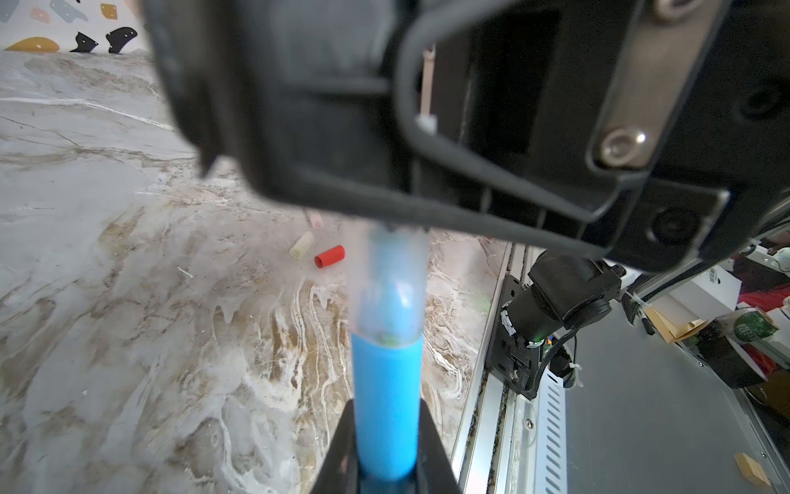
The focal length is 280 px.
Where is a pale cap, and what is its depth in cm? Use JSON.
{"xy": [301, 245], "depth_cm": 35.3}
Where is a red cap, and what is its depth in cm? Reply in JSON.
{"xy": [329, 256], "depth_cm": 34.8}
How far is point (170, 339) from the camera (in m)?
0.233
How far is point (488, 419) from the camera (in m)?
0.312
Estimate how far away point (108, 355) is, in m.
0.209
